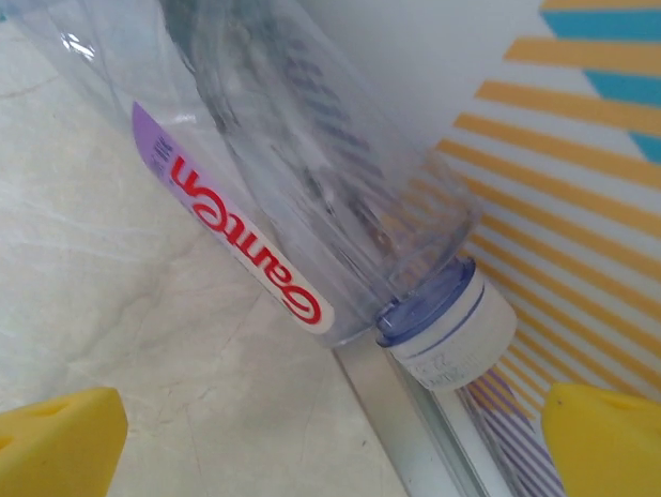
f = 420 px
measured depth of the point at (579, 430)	0.081 m
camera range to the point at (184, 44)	0.137 m
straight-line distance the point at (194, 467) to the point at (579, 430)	0.095 m
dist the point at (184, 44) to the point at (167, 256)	0.070 m
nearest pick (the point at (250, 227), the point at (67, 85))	The point at (250, 227)
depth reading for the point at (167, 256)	0.127 m
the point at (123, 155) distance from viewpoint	0.133 m
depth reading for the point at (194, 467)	0.114 m
